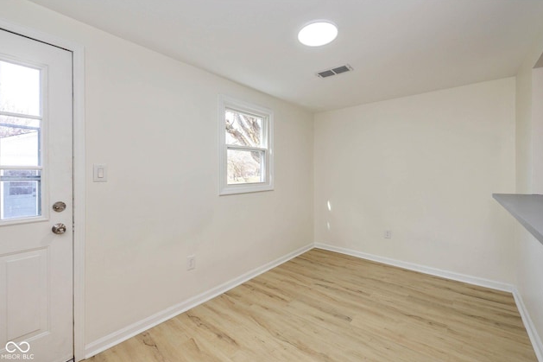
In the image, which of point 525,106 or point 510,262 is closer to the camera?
point 525,106

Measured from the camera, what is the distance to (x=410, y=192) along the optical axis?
10.8 ft

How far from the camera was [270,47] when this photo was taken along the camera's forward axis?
79.1 inches

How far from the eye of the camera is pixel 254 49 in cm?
205

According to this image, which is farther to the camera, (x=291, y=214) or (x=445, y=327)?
(x=291, y=214)

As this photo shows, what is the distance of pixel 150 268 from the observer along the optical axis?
2.07 m

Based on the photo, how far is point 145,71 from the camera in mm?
2030

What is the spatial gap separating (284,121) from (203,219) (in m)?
1.87

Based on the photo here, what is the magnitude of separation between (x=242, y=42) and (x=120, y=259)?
76.6 inches

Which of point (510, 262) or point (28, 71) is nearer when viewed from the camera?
point (28, 71)

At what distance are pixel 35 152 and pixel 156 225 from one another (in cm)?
95

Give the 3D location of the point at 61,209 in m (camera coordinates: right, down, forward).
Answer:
(-1.40, 0.19, 1.63)

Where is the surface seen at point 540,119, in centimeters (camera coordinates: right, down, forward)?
(217, -49, 200)

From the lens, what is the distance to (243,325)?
209cm

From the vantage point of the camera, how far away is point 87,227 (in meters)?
1.73

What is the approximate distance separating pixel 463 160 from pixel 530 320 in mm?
1665

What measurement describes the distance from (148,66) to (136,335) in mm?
2194

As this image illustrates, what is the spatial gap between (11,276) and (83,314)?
1.67ft

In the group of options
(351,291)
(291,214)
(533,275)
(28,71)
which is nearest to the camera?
(28,71)

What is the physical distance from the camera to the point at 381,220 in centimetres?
355

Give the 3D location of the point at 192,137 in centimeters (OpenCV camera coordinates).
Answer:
(-77, -42, 239)

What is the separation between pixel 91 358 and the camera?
1.71m

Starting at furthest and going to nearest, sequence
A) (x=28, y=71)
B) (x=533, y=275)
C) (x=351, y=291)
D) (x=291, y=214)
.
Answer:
(x=291, y=214) > (x=351, y=291) > (x=533, y=275) > (x=28, y=71)
